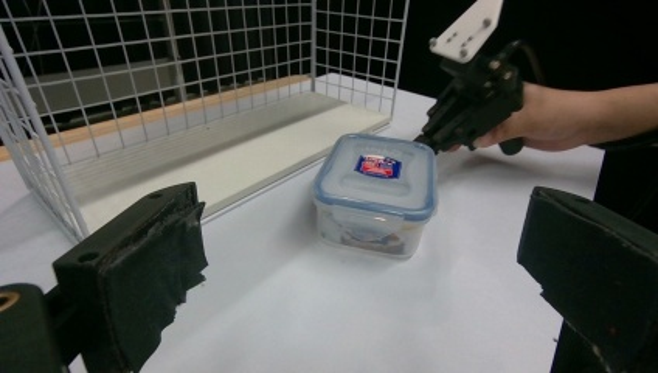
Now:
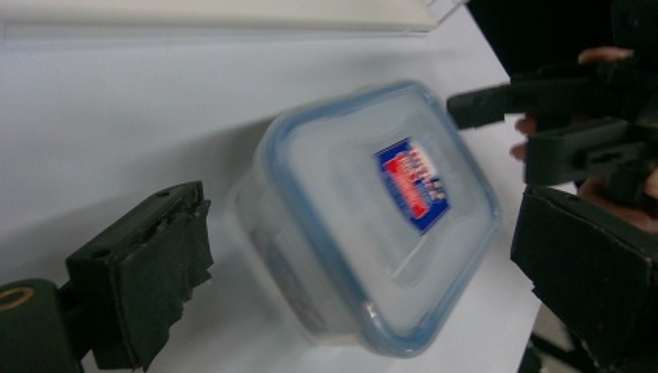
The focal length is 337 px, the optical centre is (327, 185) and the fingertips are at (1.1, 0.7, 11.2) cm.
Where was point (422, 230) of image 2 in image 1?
[397, 177]
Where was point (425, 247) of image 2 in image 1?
[403, 180]
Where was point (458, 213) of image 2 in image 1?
[407, 161]
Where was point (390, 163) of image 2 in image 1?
[363, 168]
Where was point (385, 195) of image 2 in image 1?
[371, 177]
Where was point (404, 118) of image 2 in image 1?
[352, 150]
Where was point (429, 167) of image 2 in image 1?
[378, 157]
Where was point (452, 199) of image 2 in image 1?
[400, 159]
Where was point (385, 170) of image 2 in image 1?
[363, 171]
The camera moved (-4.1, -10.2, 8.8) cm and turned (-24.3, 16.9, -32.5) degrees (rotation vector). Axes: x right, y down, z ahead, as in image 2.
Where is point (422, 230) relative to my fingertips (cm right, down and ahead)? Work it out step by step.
In image 1: (397, 177)
Lens distortion: small
With the camera's turn undone = (397, 177) rotated by (24.3, -16.9, 32.5) degrees = (337, 47)
Disparity in y = 47 - 230 = -183 px
Pixels from centre = 47 - 185 = -138 px
Depth = (focal length * move down - pixels from centre * move ahead) / disparity = (337 * (-10.2) - (-138) * 8.8) / (-183) = (-3437.4 - (-1214.4)) / (-183) = -2223 / (-183) = 12.1 cm
Right of the camera = (x - centre x) * depth / focal length = (422 - 327) * 12.1 / 337 = 3.4 cm
Down from the camera = (y - centre y) * depth / focal length = (230 - 185) * 12.1 / 337 = 1.6 cm
From the fingertips = (right, down, depth) - fingertips = (3.4, 1.6, 12.1) - (1.1, 0.7, 11.2) = (2.3, 0.9, 0.9) cm
Between the fingers? maybe
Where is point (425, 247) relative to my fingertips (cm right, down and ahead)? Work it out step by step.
In image 1: (403, 180)
Lens distortion: small
With the camera's turn undone = (403, 180) rotated by (24.3, -16.9, 32.5) degrees = (340, 54)
Disparity in y = 54 - 247 = -193 px
Pixels from centre = 54 - 185 = -131 px
Depth = (focal length * move down - pixels from centre * move ahead) / disparity = (337 * (-10.2) - (-131) * 8.8) / (-193) = (-3437.4 - (-1152.8)) / (-193) = -2284.6 / (-193) = 11.8 cm
Right of the camera = (x - centre x) * depth / focal length = (425 - 327) * 11.8 / 337 = 3.4 cm
Down from the camera = (y - centre y) * depth / focal length = (247 - 185) * 11.8 / 337 = 2.2 cm
From the fingertips = (right, down, depth) - fingertips = (3.4, 2.2, 11.8) - (1.1, 0.7, 11.2) = (2.3, 1.5, 0.6) cm
Between the fingers? maybe
